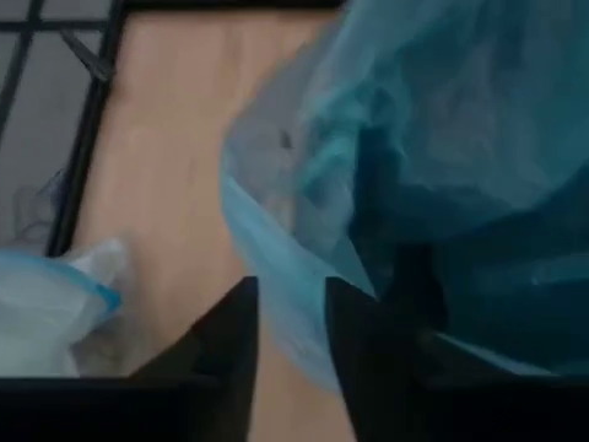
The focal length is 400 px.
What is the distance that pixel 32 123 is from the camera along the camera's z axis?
4.792ft

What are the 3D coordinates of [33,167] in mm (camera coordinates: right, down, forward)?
(-981, -201, 1405)

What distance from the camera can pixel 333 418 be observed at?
0.382 m

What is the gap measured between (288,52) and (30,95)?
147.9 cm

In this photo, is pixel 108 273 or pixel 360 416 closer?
pixel 360 416

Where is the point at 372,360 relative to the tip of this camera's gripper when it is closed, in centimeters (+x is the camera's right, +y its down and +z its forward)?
(1.4, 0.6, -3.5)

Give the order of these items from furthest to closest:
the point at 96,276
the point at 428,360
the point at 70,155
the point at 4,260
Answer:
the point at 70,155 > the point at 96,276 > the point at 4,260 > the point at 428,360

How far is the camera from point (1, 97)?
1.500m

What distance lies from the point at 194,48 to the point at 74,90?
1.268 metres

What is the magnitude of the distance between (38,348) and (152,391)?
34.6 centimetres

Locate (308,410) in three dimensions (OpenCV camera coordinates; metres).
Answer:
(0.013, 0.184, 0.384)

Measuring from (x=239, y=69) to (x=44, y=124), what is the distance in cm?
132.7

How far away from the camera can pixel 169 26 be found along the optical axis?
0.523 meters

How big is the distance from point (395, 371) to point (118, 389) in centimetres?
4.6

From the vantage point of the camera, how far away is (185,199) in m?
0.450

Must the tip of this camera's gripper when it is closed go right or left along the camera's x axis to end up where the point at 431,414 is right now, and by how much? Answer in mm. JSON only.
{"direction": "right", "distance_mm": 19}

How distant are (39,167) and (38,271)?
1.346 m

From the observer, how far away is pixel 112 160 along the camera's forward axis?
46.8cm

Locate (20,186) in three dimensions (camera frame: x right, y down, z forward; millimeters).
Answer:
(-1020, -131, 1384)

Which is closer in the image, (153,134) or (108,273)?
(108,273)

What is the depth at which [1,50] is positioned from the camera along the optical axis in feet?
5.152

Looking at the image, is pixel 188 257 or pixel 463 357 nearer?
pixel 463 357

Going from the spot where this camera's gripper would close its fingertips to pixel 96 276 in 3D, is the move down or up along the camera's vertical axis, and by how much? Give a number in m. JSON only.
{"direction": "down", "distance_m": 0.036}

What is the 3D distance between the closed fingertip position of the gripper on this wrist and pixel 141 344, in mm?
353

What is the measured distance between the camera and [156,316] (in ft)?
1.352

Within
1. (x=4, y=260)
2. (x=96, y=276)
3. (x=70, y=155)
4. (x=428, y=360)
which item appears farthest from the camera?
(x=70, y=155)

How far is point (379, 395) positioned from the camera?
0.237 ft
